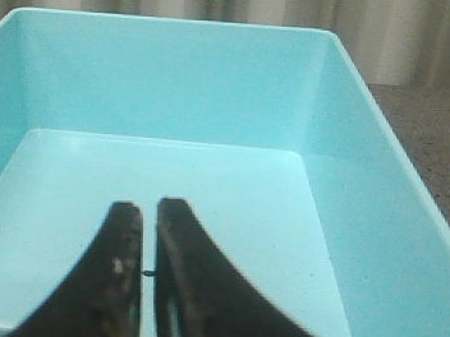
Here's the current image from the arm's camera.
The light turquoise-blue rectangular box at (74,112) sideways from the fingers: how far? Lining my fingers up with the light turquoise-blue rectangular box takes a sideways move of 0.052m to the left.
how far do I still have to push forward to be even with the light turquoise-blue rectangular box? Along where the gripper points, the separation between its tips and the light turquoise-blue rectangular box is 0.356m.
